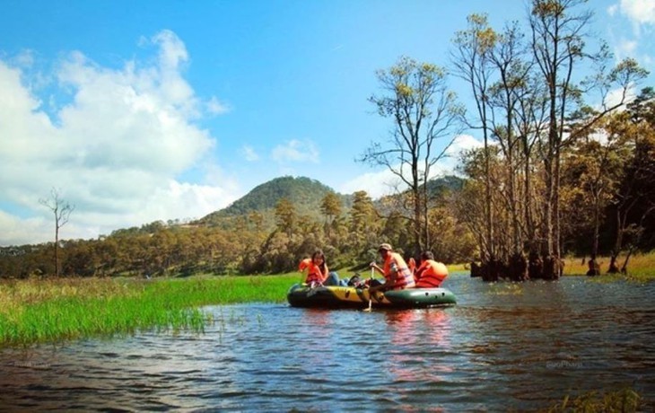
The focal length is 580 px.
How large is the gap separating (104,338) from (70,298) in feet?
21.9

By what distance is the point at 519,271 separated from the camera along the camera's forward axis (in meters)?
30.2

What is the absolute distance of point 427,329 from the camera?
11.3m

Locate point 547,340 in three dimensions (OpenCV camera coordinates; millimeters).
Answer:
(3420, 2083, 9055)

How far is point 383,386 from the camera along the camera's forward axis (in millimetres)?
6223

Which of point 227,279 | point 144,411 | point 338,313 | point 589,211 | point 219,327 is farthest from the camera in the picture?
point 589,211

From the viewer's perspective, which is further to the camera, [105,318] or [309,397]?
[105,318]

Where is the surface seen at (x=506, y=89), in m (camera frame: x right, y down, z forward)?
(9.94, -6.50, 32.38)

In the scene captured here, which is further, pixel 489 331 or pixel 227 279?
pixel 227 279

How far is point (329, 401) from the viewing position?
5656 mm

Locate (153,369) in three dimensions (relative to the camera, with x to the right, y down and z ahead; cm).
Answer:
(-230, 216, 773)

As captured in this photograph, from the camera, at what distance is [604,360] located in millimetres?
7266

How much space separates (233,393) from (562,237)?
46.2 meters

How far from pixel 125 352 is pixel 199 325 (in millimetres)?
3568

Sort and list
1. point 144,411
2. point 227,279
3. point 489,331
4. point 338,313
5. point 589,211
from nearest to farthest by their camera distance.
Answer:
point 144,411
point 489,331
point 338,313
point 227,279
point 589,211

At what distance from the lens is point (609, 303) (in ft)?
49.3

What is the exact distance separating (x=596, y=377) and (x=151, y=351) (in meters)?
6.51

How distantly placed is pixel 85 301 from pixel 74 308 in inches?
101

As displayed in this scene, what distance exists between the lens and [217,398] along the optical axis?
5973 mm

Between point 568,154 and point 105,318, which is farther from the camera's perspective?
point 568,154

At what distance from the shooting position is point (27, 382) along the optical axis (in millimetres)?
7105

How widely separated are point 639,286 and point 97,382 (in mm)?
19518

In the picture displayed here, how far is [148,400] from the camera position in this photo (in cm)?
591
